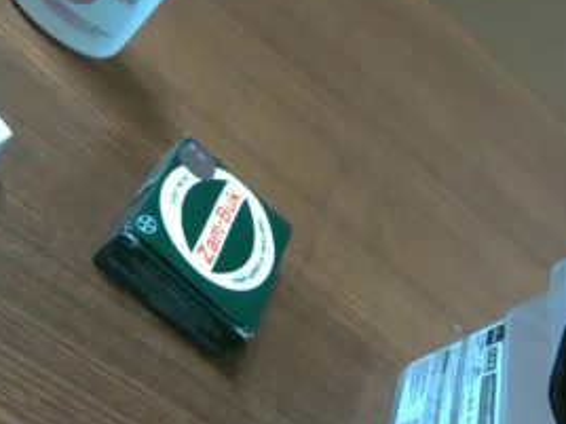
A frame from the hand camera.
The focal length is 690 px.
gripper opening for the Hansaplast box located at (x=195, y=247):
6.4 cm
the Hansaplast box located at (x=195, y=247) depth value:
25.3 cm
